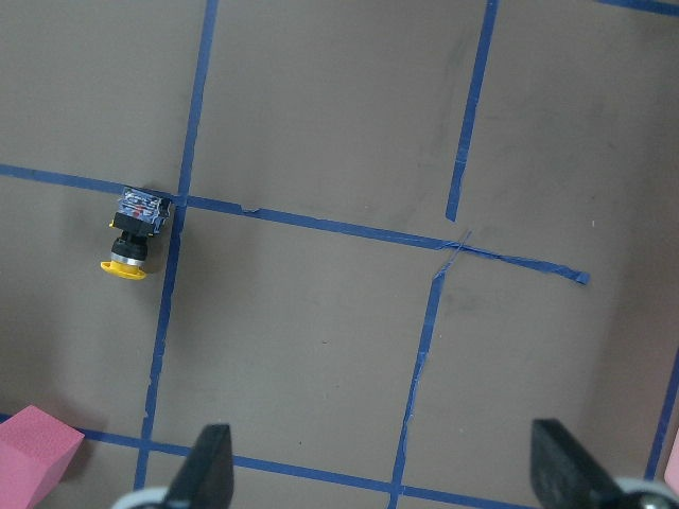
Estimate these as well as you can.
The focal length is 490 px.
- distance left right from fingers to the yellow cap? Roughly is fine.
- Left 0.20 m
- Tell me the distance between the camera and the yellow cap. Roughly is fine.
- 0.42 m
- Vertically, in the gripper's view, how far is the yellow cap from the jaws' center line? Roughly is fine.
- Up 0.02 m
